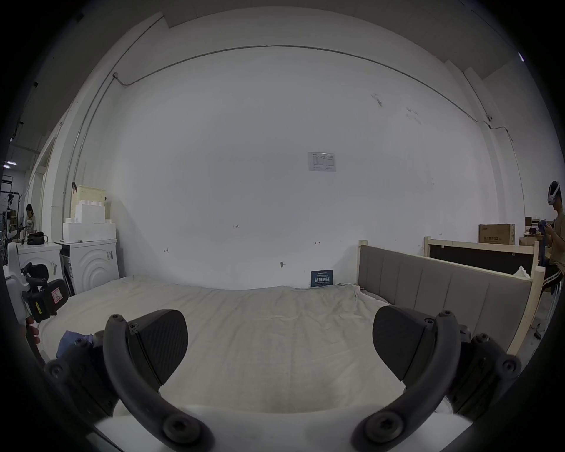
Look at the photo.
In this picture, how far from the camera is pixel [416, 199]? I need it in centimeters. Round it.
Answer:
127 cm
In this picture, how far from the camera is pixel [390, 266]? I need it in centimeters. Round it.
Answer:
74 cm
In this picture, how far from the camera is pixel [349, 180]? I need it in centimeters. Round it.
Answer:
125 cm
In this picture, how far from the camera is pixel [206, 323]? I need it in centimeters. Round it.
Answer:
64 cm
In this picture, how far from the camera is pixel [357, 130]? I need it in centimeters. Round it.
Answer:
125 cm
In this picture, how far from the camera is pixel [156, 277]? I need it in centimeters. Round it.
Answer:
119 cm
